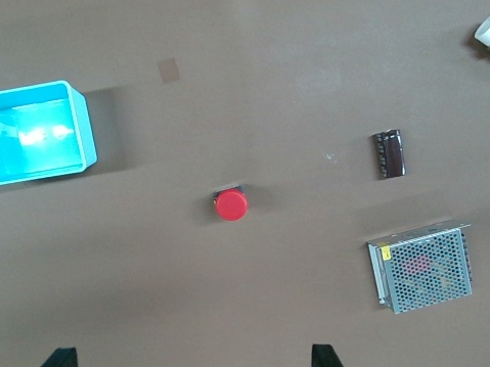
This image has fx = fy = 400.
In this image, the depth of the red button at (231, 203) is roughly 48.2cm.
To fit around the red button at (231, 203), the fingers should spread 3.8cm.
